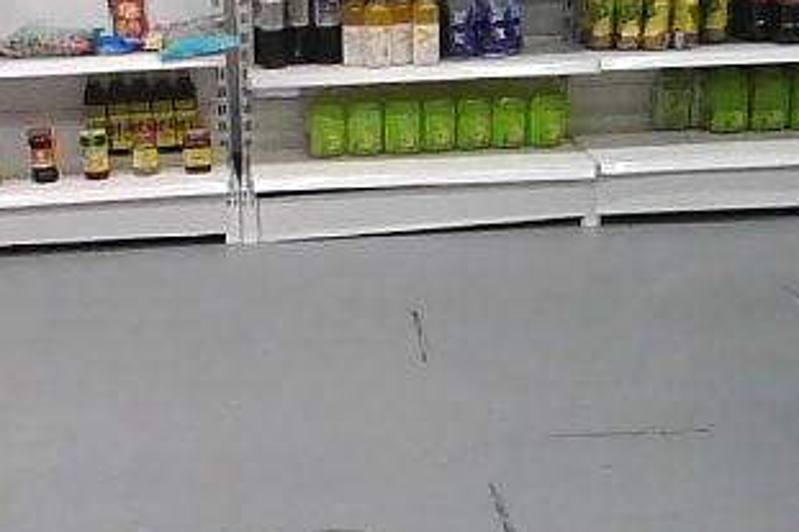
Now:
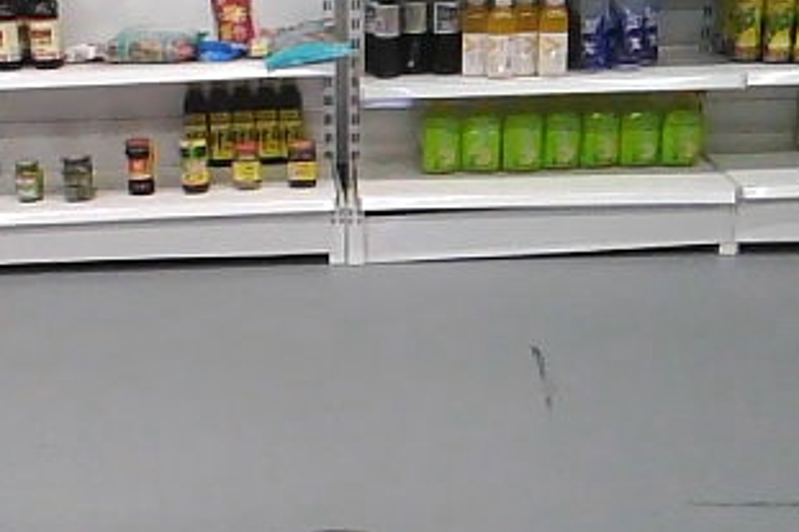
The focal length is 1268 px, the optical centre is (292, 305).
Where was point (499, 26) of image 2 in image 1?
[376, 19]
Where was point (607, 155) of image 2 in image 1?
[480, 137]
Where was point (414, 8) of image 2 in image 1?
[297, 3]
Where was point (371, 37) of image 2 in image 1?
[258, 30]
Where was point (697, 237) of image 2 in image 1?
[563, 211]
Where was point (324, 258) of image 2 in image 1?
[222, 238]
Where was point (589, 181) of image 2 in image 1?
[465, 161]
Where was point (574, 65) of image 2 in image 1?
[446, 54]
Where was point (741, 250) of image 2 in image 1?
[602, 221]
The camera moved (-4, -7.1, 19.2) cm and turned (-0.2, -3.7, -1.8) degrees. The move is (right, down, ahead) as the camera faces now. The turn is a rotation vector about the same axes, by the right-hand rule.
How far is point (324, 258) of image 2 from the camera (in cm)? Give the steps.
Same point in image 1: (222, 238)
Lens distortion: small
Without the rotation = (222, 238) rotated by (0.2, 3.7, 1.8) degrees = (306, 233)
Disparity in y = 233 - 258 = -25 px
Pixels from centre = 233 - 305 = -72 px
Depth = (focal length * move down - pixels from centre * move ahead) / disparity = (1268 * (-7.1) - (-72) * 19.2) / (-25) = (-9002.8 - (-1382.4)) / (-25) = -7620.4 / (-25) = 304.8 cm
